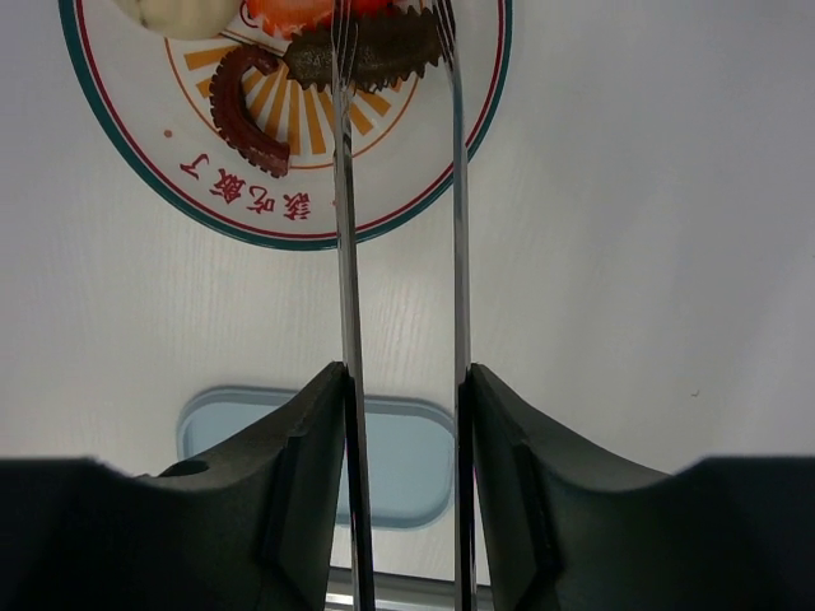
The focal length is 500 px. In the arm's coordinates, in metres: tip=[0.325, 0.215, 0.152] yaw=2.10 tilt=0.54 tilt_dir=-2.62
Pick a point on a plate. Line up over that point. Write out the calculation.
Plate: pixel (145, 82)
Where the gripper would land: (408, 262)
Offset right in the picture ≈ -0.125 m
Offset up in the picture ≈ 0.095 m
Picture right, in the arm's axes = (cos(yaw), sin(yaw)) = (cos(2.10), sin(2.10)) = (-0.505, 0.863)
Picture up, in the arm's axes = (-sin(yaw), cos(yaw)) = (-0.863, -0.505)
Move = offset right × picture right + offset up × picture up = -0.125 × (-0.505, 0.863) + 0.095 × (-0.863, -0.505) = (-0.019, -0.156) m
Target = tip + move = (0.325, 0.215) + (-0.019, -0.156) = (0.306, 0.059) m
Length of the move = √((-0.019)² + (-0.156)²) = 0.157 m
Lined up before the move (within 0.02 m)? 0.157 ≥ 0.02, so no
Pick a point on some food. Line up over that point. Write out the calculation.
Food: pixel (268, 153)
Where the gripper would land: (408, 262)
Offset right in the picture ≈ -0.067 m
Offset up in the picture ≈ 0.061 m
Picture right, in the arm's axes = (cos(yaw), sin(yaw)) = (cos(2.10), sin(2.10)) = (-0.505, 0.863)
Picture up, in the arm's axes = (-sin(yaw), cos(yaw)) = (-0.863, -0.505)
Move = offset right × picture right + offset up × picture up = -0.067 × (-0.505, 0.863) + 0.061 × (-0.863, -0.505) = (-0.019, -0.089) m
Target = tip + move = (0.325, 0.215) + (-0.019, -0.089) = (0.306, 0.126) m
Length of the move = √((-0.019)² + (-0.089)²) = 0.091 m
Lined up before the move (within 0.02 m)? 0.091 ≥ 0.02, so no
